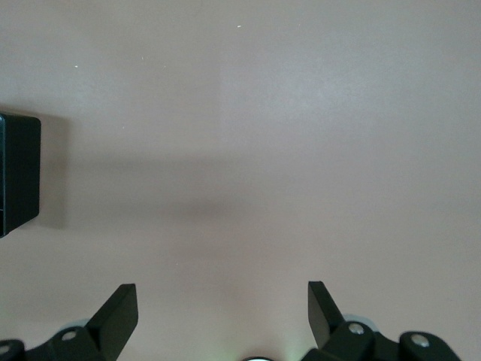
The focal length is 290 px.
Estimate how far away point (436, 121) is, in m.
0.56
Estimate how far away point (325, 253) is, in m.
0.63
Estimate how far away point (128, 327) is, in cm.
13.8
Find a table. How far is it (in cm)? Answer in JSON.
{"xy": [222, 289], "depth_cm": 66.0}
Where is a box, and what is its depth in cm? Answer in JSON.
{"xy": [19, 172], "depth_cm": 55.2}
